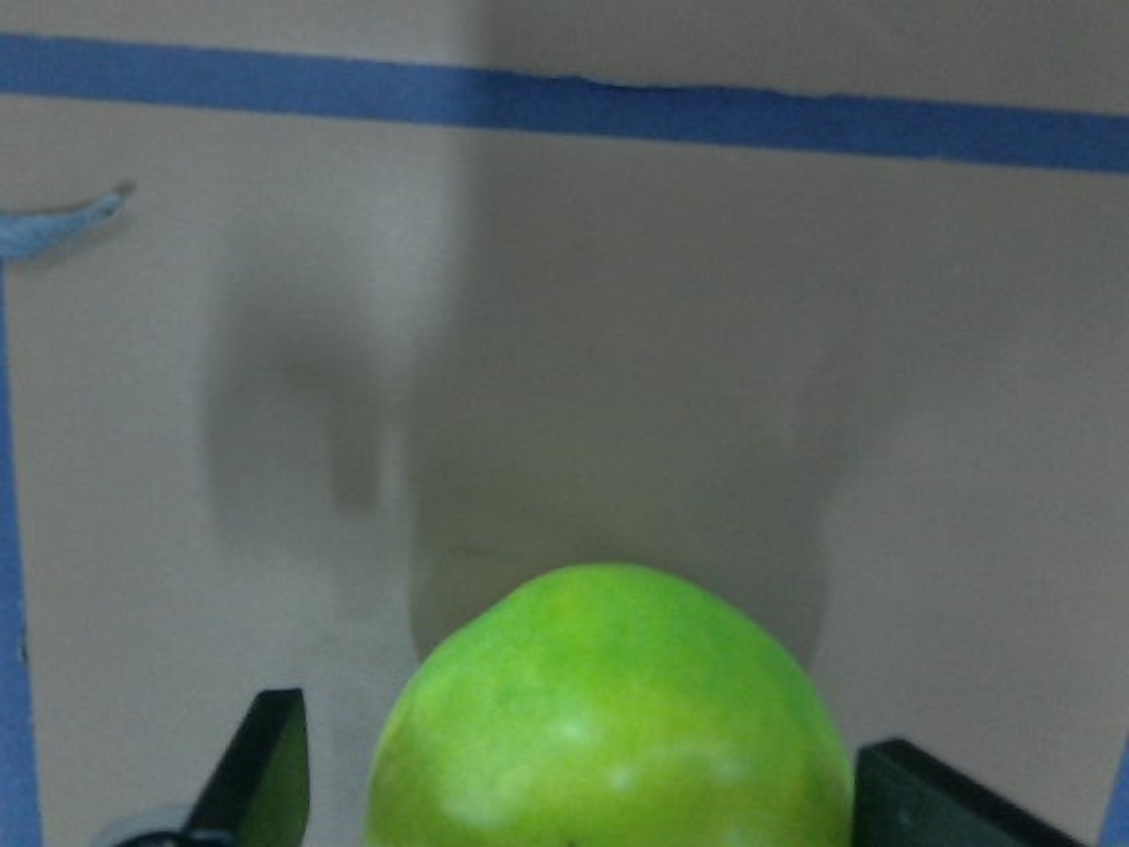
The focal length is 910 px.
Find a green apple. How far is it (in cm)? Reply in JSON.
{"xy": [612, 708], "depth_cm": 14.3}
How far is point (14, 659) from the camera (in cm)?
18.2
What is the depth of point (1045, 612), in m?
0.18
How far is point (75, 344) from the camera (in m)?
0.17
